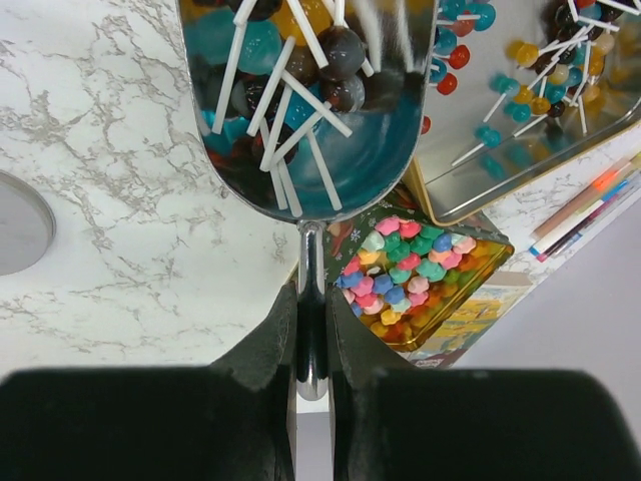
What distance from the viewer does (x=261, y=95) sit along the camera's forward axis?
118mm

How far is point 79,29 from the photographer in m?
0.197

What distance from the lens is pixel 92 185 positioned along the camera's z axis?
0.256 meters

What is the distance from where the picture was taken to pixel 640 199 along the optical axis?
47.3 cm

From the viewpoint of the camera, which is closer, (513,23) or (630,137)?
(513,23)

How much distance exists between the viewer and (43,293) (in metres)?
0.303

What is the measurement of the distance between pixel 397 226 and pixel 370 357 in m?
0.273

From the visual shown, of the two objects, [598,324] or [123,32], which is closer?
[123,32]

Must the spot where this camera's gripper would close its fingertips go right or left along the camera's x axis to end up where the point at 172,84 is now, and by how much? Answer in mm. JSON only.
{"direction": "left", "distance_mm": 84}

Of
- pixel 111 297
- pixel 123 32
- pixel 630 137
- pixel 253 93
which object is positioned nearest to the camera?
pixel 253 93

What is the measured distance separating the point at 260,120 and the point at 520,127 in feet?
0.914

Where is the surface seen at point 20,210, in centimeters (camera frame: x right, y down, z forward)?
(-18.5, -1.9, 24.0)

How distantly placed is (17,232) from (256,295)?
0.644 feet

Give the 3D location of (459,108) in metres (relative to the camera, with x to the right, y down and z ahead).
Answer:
(0.107, -0.101, 0.297)

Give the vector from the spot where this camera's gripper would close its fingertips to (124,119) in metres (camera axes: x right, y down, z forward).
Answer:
(-0.115, -0.094, 0.085)

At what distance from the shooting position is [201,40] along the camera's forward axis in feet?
0.371

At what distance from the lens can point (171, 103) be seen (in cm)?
23.5

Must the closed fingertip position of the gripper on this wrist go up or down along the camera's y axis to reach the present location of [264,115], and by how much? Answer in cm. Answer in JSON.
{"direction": "up", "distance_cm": 5.9}

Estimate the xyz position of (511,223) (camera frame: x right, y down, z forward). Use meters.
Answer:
(0.211, -0.019, 0.427)

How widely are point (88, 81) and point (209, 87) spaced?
0.142 metres

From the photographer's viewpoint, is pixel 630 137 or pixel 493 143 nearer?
pixel 493 143

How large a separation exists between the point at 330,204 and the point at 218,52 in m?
0.057

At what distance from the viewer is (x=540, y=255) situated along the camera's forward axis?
1.593ft

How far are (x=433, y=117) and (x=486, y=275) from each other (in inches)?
6.76

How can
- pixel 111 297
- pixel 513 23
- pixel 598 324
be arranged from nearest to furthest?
pixel 513 23
pixel 111 297
pixel 598 324

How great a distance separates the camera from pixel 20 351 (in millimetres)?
338

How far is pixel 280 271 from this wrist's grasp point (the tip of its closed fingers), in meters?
0.222
